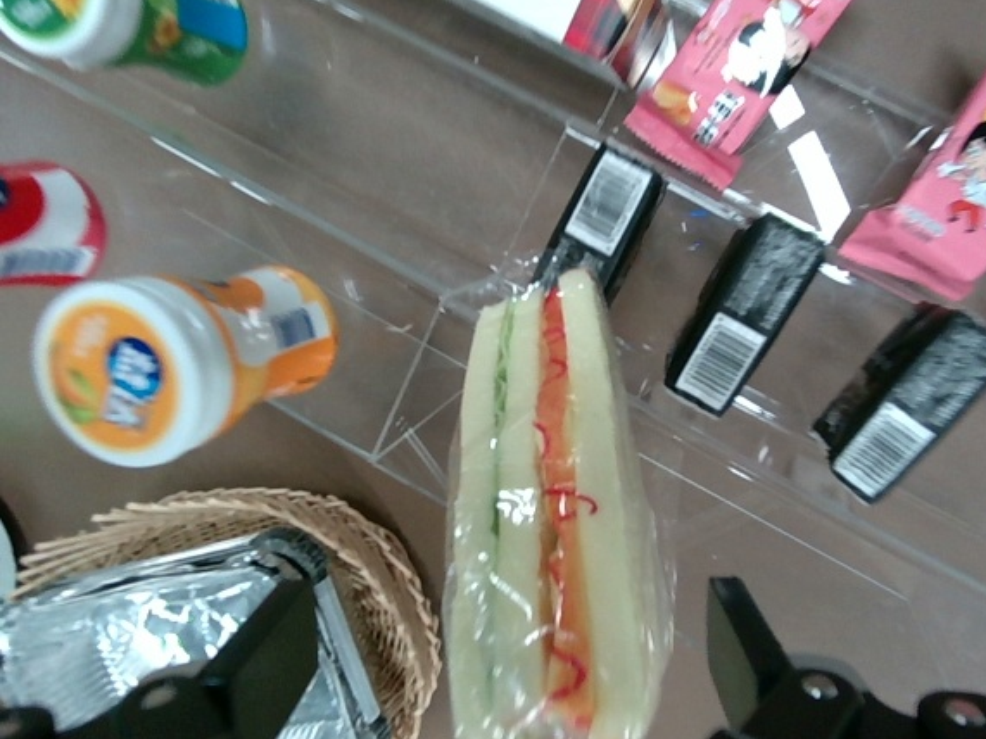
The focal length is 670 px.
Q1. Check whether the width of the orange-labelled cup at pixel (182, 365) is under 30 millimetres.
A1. nope

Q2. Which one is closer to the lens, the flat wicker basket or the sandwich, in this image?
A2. the sandwich

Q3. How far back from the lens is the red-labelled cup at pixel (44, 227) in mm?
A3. 248 millimetres

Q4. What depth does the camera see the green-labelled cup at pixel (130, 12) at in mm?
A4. 243 millimetres

